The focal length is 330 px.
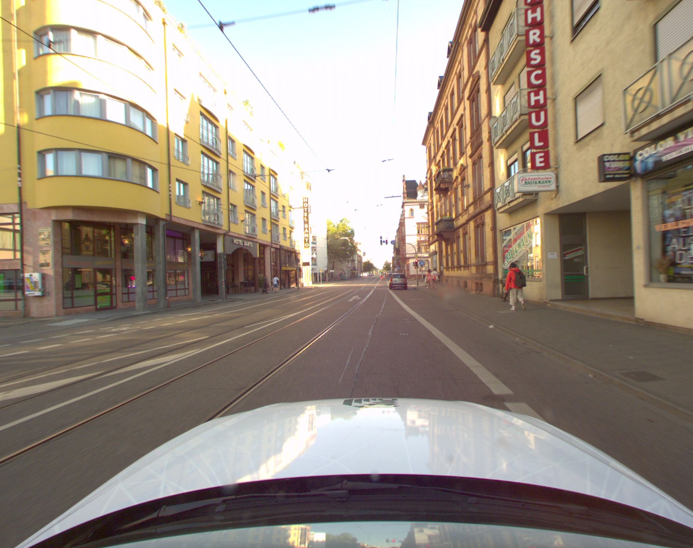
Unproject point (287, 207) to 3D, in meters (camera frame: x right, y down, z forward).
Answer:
(-7.58, -8.49, 43.81)

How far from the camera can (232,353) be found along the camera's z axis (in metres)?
7.97

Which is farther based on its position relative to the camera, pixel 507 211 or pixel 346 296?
pixel 346 296

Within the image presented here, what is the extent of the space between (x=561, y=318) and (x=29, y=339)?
17882 millimetres

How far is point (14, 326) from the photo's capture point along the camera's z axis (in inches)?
646

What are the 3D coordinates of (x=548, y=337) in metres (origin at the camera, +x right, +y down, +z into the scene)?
(4.40, 1.37, 6.99)

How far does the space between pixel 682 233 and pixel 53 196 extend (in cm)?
2226

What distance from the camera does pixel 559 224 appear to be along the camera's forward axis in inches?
441

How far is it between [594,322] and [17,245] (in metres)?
26.5

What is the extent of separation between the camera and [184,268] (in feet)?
85.9

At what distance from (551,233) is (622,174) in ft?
14.5

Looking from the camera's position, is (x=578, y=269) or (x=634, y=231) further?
(x=578, y=269)

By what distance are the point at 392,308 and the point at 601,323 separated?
864cm

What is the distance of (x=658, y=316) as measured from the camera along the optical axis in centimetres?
653

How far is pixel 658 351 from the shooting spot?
515 centimetres

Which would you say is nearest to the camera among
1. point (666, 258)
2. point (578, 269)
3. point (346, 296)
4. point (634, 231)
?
point (666, 258)

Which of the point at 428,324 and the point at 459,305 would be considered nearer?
the point at 428,324

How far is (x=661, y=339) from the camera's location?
18.7ft

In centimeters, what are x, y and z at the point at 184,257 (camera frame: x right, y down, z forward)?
(-1232, -124, 2634)

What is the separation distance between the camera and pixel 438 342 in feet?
24.8

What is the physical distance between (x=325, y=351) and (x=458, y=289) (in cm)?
1738

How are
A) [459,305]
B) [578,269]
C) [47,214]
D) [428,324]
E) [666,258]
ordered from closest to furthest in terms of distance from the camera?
1. [666,258]
2. [428,324]
3. [578,269]
4. [459,305]
5. [47,214]

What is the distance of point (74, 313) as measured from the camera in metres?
17.1
